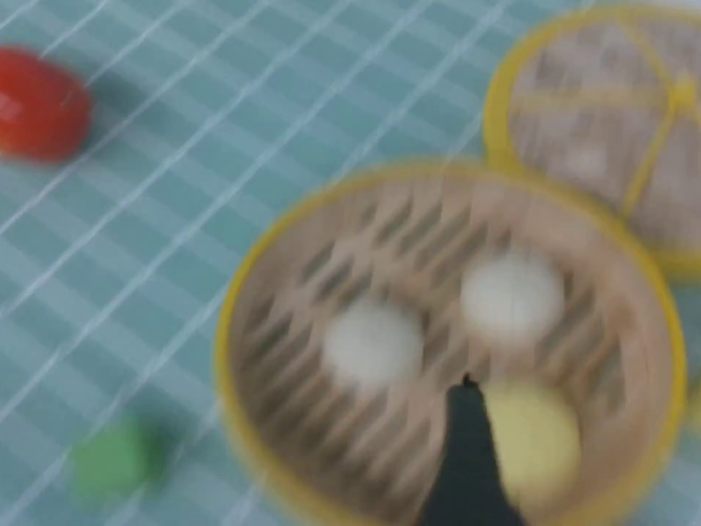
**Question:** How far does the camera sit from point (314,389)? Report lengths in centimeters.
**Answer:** ~37.1 centimeters

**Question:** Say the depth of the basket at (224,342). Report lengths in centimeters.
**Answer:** ~36.2 centimeters

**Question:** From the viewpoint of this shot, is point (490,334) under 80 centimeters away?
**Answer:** Yes

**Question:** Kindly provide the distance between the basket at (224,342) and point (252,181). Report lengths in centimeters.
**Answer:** ~17.9 centimeters

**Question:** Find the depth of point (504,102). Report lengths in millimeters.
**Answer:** ~472 millimeters

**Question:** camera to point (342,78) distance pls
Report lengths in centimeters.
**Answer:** ~54.9 centimeters

